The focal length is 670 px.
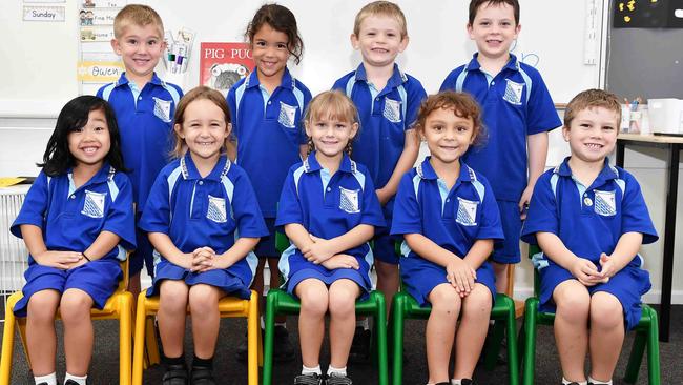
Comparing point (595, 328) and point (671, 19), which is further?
point (671, 19)

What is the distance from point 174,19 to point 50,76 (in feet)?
2.07

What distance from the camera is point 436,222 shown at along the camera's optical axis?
208cm

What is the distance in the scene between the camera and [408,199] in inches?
82.4

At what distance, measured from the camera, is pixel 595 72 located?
3104mm

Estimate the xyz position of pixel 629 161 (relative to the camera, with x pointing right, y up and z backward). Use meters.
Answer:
(1.40, 0.15, -3.25)

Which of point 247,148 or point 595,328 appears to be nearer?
point 595,328

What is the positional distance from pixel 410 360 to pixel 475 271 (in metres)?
0.64

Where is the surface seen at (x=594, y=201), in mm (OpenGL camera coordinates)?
(773, -27, -2055)

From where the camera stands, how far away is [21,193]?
2625 millimetres

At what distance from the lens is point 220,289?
1.96 m

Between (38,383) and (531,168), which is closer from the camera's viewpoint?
(38,383)

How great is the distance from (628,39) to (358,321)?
185cm

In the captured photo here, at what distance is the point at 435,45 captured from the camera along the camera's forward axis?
3.11 metres

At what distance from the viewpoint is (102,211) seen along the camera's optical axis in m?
2.10

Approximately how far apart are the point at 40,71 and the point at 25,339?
1.56 m

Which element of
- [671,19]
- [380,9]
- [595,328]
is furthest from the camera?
[671,19]

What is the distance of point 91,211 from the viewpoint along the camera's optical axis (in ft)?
6.86

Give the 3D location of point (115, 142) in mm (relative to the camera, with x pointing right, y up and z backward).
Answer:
(-739, 163, -2191)

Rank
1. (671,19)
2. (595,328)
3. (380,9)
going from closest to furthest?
(595,328) < (380,9) < (671,19)

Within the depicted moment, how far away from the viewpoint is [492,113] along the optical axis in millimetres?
2297

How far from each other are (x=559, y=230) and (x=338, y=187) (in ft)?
2.30

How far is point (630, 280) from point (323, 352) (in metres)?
1.14
